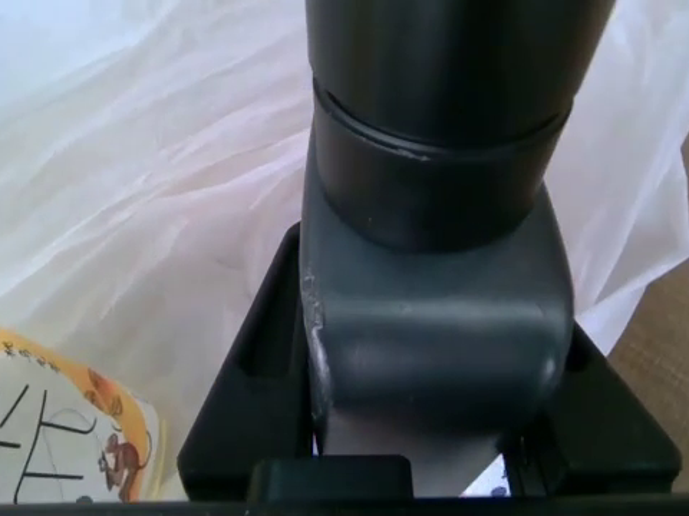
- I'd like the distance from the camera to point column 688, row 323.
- Roughly 8.4 inches.
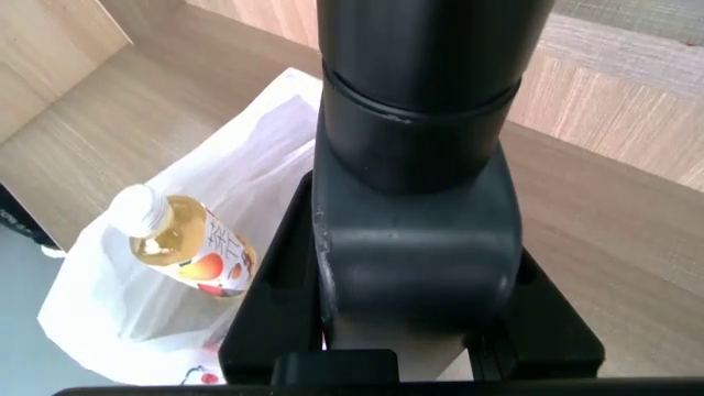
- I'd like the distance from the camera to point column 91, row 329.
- Roughly 12.5 inches.
